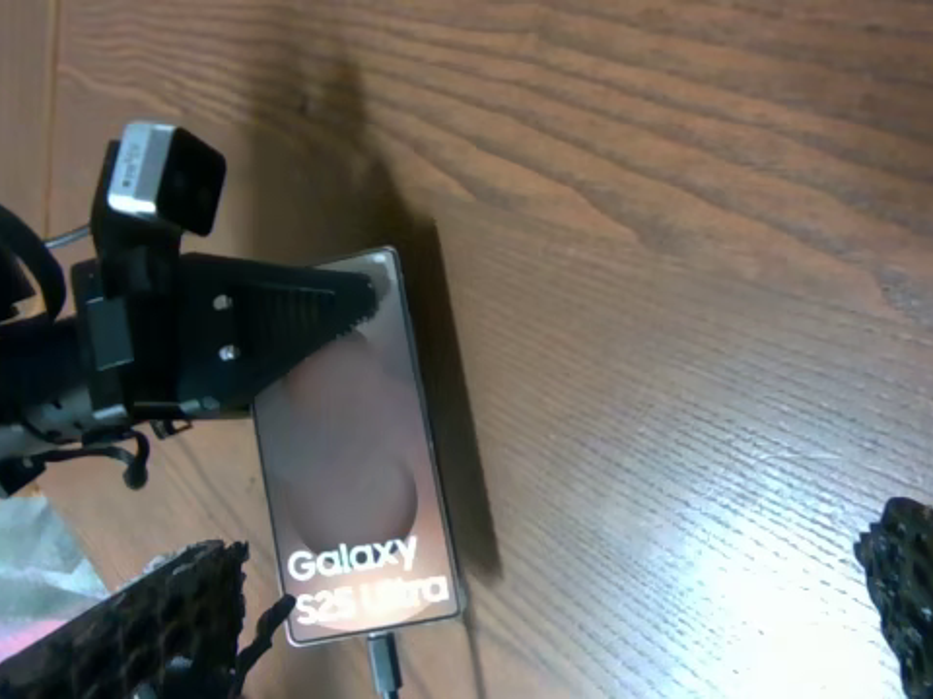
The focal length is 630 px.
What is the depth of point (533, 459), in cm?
26.0
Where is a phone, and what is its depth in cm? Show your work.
Position in the image: (350, 472)
Edge pixels: (261, 462), (427, 431)
Apparent size = sqrt((427 - 261)^2 + (462 - 431)^2) = 169 px
True size: about 7.4 cm
Distance from the camera = focal length * true size / apparent size = 630 * 7.4 / 169 = 27.6 cm
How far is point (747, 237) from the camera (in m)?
0.20
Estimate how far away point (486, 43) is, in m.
0.26
